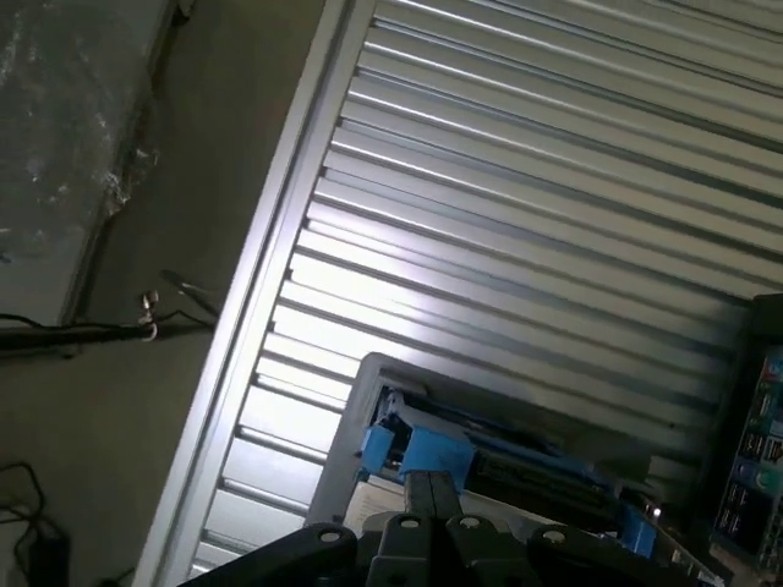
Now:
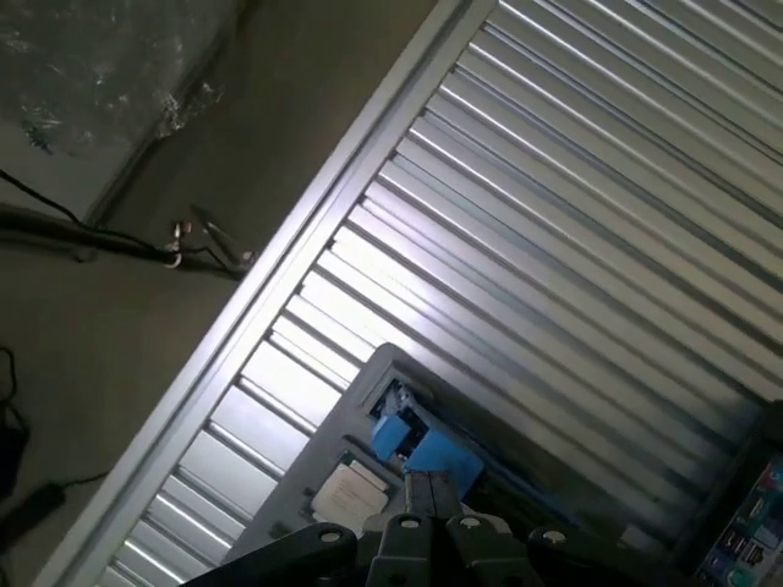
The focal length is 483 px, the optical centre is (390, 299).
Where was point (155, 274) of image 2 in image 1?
[140, 350]
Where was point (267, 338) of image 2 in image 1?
[254, 382]
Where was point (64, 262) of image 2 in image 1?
[52, 363]
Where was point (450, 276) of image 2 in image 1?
[418, 273]
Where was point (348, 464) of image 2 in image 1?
[365, 480]
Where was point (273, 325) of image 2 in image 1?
[256, 368]
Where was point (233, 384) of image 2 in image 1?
[234, 436]
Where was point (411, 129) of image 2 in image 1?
[333, 141]
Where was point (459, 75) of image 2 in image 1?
[364, 76]
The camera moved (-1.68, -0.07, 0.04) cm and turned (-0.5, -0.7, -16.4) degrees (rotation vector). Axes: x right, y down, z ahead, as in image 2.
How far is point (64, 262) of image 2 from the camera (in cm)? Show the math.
In image 1: (52, 363)
Lens distortion: small
Corrected for the turn = (52, 363) rotated by (0.5, 0.7, 16.4) degrees = (57, 262)
Shift in x = 57 - 64 = -7 px, too small to triangulate
Estimated depth ≈ 119.2 cm
